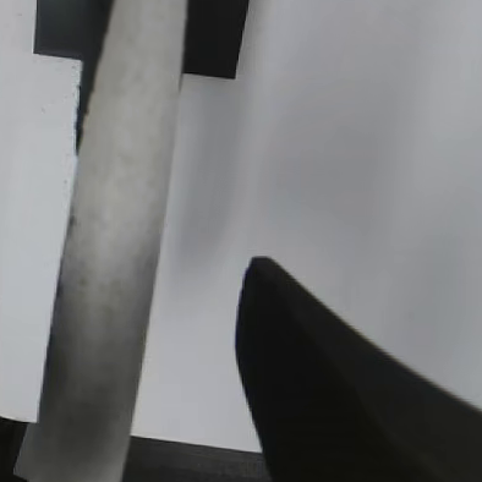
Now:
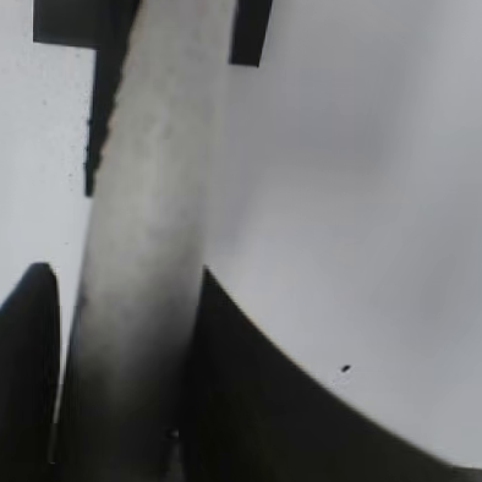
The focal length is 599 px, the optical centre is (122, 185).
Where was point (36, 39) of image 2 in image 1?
[36, 51]
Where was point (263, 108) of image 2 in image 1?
[240, 118]
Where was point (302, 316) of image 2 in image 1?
hidden
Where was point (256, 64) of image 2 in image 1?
[232, 76]
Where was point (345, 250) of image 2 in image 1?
[318, 255]
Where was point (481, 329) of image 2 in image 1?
[448, 336]
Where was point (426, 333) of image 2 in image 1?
[397, 339]
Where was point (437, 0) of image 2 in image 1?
[393, 23]
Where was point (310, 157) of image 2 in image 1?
[283, 165]
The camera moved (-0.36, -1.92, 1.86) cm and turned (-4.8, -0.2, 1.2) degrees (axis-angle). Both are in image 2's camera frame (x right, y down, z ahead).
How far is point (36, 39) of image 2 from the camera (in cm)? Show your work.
In image 1: (36, 51)
Lens distortion: small
Without the rotation = (36, 51) rotated by (4.8, 0.2, -1.2) degrees = (33, -1)
Disparity in y = -1 - 39 = -40 px
Pixels from centre = -1 - 185 = -186 px
Depth = (focal length * move down - pixels from centre * move ahead) / disparity = (599 * (-1.92) - (-186) * 1.86) / (-40) = (-1150.08 - (-345.96)) / (-40) = -804.12 / (-40) = 20.1 cm
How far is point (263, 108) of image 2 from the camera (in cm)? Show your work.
In image 1: (240, 118)
Lens distortion: small
Without the rotation = (240, 118) rotated by (4.8, 0.2, -1.2) degrees = (242, 64)
Disparity in y = 64 - 108 = -44 px
Pixels from centre = 64 - 185 = -121 px
Depth = (focal length * move down - pixels from centre * move ahead) / disparity = (599 * (-1.92) - (-121) * 1.86) / (-44) = (-1150.08 - (-225.06)) / (-44) = -925.02 / (-44) = 21.0 cm
